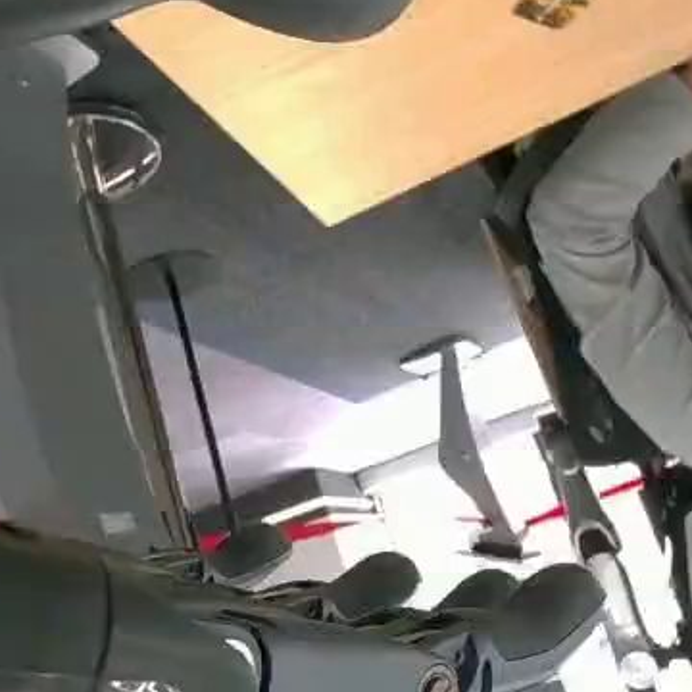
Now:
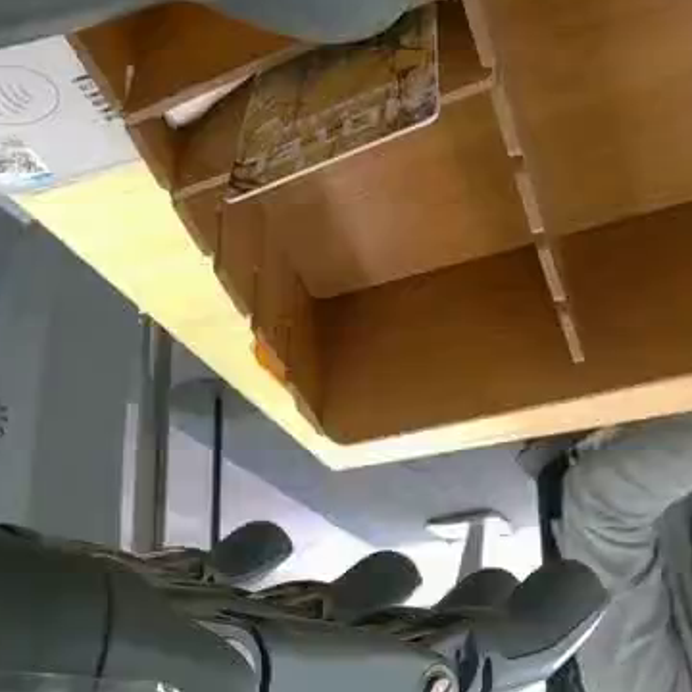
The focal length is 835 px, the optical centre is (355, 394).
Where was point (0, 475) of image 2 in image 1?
out of view
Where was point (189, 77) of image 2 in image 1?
out of view
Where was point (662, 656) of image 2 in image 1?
[678, 338]
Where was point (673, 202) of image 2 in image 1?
out of view
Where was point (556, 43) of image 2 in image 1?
out of view
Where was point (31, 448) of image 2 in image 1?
[7, 328]
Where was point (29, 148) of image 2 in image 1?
out of view
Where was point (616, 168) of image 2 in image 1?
out of view
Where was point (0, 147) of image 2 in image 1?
out of view
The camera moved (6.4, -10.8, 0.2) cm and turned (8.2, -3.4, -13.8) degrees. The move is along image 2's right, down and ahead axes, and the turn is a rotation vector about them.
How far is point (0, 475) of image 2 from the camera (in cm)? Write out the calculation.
In image 1: out of view, so can't triangulate
Depth by eye ≈ 119.8 cm
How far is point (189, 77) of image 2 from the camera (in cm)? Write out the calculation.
In image 1: out of view, so can't triangulate
Depth by eye ≈ 22.4 cm
